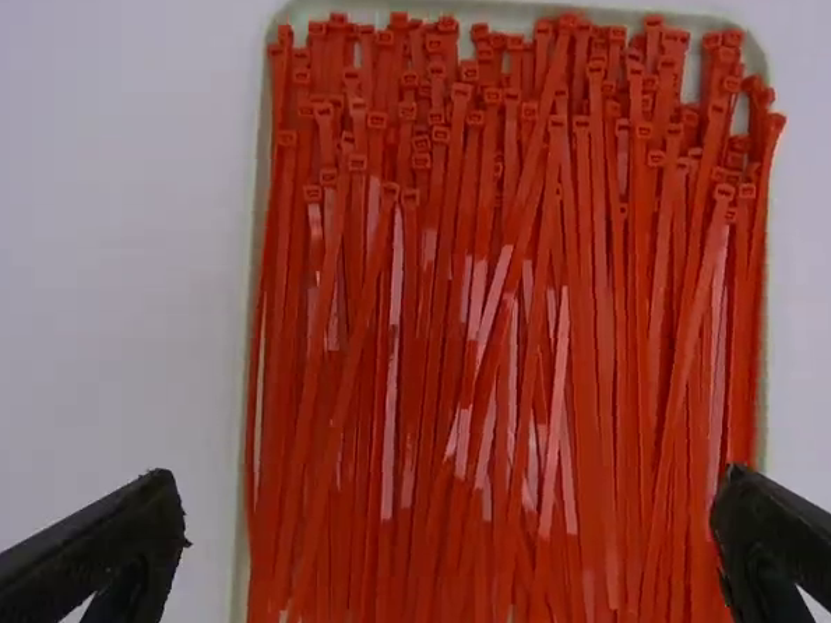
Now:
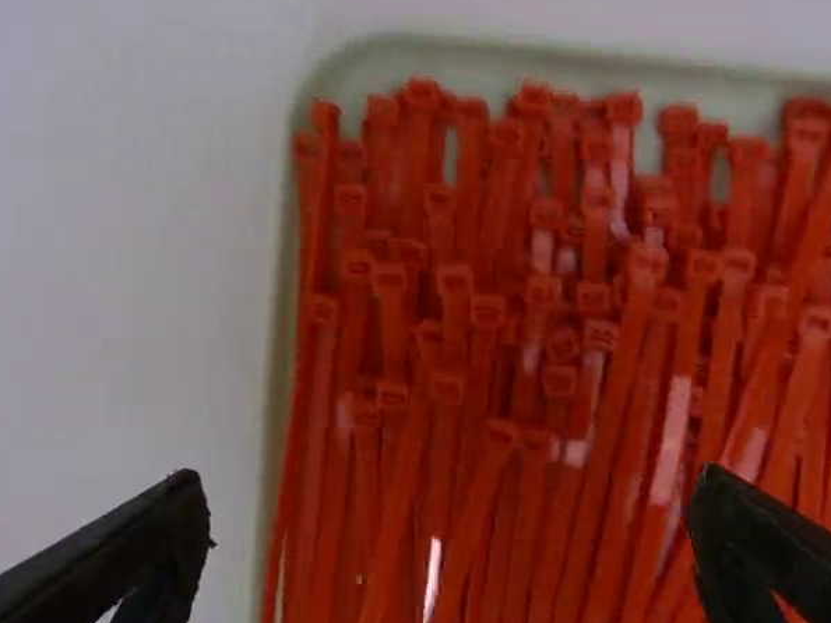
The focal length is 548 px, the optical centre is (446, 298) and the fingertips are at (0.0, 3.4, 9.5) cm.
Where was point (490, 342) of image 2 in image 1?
[380, 138]
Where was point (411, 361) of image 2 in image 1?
[337, 158]
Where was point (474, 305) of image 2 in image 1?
[369, 116]
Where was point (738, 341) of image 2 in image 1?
[518, 139]
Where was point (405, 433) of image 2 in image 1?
[336, 195]
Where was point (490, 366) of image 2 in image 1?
[381, 153]
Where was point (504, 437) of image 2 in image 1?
[392, 190]
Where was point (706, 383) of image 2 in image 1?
[502, 161]
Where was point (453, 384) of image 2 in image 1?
[361, 160]
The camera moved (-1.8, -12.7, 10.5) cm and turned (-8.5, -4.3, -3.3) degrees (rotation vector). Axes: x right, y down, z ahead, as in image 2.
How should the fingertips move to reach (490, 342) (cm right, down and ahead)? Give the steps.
Same point in image 1: (380, 138)
Lens distortion: small
With the camera's turn undone = (380, 138) rotated by (8.5, 4.3, 3.3) degrees = (431, 44)
Parallax in y = 44 − 342 = -298 px
Pixels from centre = 44 − 298 = -254 px
Depth = (focal length × move down − pixels from centre × move ahead) / parallax = (548 × (-12.7) − (-254) × 10.5) / (-298) = (-6959.6 − (-2667)) / (-298) = -4292.6 / (-298) = 14.4 cm
Right of the camera = (x − centre x) × depth / focal length = (490 − 446) × 14.4 / 548 = 1.2 cm
Down from the camera = (y − centre y) × depth / focal length = (342 − 298) × 14.4 / 548 = 1.2 cm
Offset = (right, down, depth) − fingertips = (1.2, 1.2, 14.4) − (0.0, 3.4, 9.5) = (1.2, -2.2, 4.9) cm
Between the fingers? no
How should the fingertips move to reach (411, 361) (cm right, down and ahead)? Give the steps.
Same point in image 1: (337, 158)
Lens distortion: small
With the camera's turn undone = (337, 158) rotated by (8.5, 4.3, 3.3) degrees = (386, 64)
Parallax in y = 64 − 361 = -297 px
Pixels from centre = 64 − 298 = -234 px
Depth = (focal length × move down − pixels from centre × move ahead) / parallax = (548 × (-12.7) − (-234) × 10.5) / (-297) = (-6959.6 − (-2457)) / (-297) = -4502.6 / (-297) = 15.2 cm
Right of the camera = (x − centre x) × depth / focal length = (411 − 446) × 15.2 / 548 = -1.0 cm
Down from the camera = (y − centre y) × depth / focal length = (361 − 298) × 15.2 / 548 = 1.7 cm
Offset = (right, down, depth) − fingertips = (-1.0, 1.7, 15.2) − (0.0, 3.4, 9.5) = (-1.0, -1.7, 5.7) cm
Between the fingers? no
